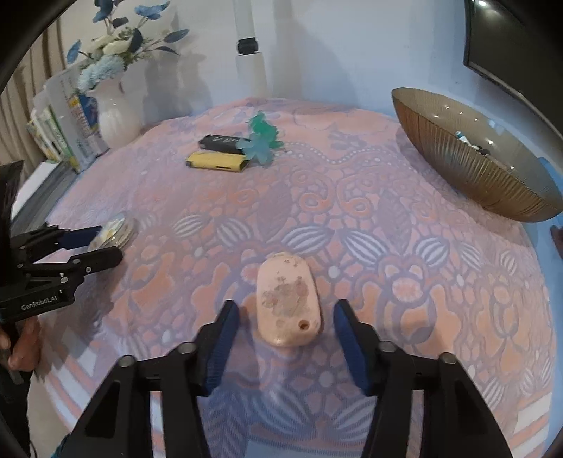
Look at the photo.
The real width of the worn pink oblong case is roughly 1.3 inches.
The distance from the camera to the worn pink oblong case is 4.5 inches.
